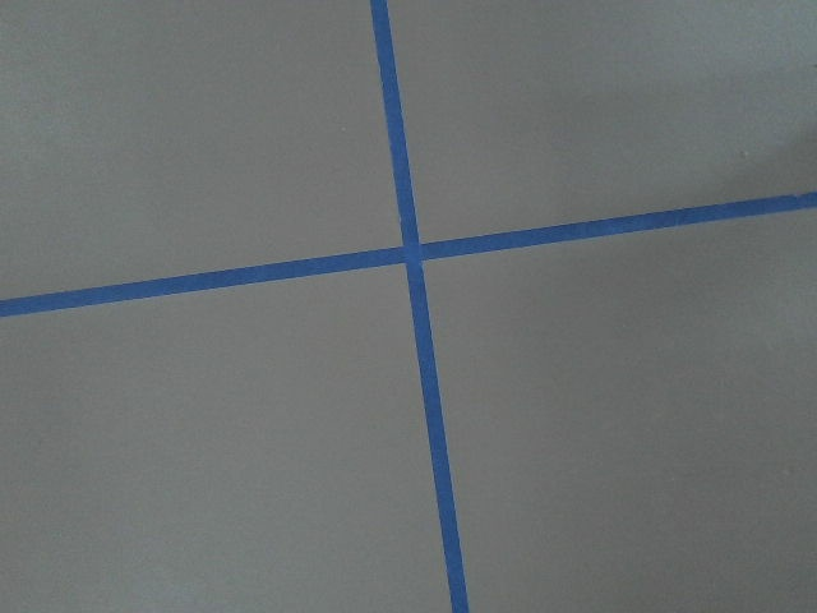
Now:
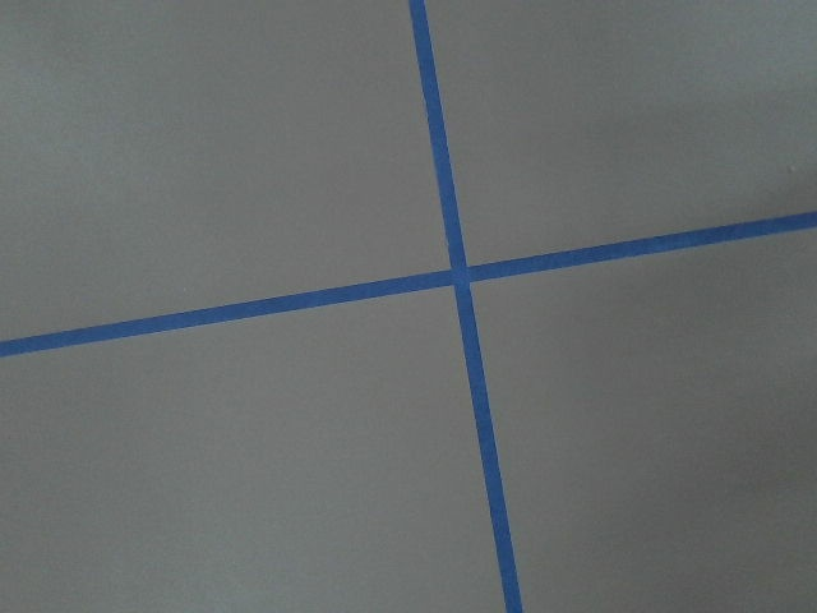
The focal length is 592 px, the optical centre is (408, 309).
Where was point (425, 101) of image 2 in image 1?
[379, 70]
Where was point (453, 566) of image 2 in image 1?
[399, 557]
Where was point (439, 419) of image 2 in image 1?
[387, 403]
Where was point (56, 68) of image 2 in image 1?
out of view
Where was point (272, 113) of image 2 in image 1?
[216, 75]
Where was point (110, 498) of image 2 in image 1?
[26, 486]
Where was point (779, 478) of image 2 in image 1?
[728, 465]
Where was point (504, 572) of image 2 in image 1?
[452, 563]
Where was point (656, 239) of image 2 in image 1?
[611, 221]
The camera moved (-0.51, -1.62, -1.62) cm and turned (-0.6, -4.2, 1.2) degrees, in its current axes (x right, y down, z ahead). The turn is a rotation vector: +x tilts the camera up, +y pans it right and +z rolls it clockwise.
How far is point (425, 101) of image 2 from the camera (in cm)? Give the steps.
Same point in image 1: (379, 70)
Lens distortion: small
With the camera's turn undone = (379, 70) rotated by (0.6, 4.2, -1.2) degrees = (417, 63)
Shift in y = 63 - 101 = -38 px
Pixels from centre = 63 - 309 = -246 px
Depth = (focal length · move down - pixels from centre · move ahead) / shift = (592 · (-1.62) - (-246) · (-1.62)) / (-38) = (-959.04 - 398.52) / (-38) = -1357.56 / (-38) = 35.7 cm
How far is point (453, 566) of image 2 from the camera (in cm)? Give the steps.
Same point in image 1: (399, 557)
Lens distortion: small
With the camera's turn undone = (399, 557) rotated by (0.6, 4.2, -1.2) degrees = (448, 550)
Shift in y = 550 - 566 = -16 px
Pixels from centre = 550 - 309 = 241 px
Depth = (focal length · move down - pixels from centre · move ahead) / shift = (592 · (-1.62) - 241 · (-1.62)) / (-16) = (-959.04 - (-390.42)) / (-16) = -568.62 / (-16) = 35.5 cm
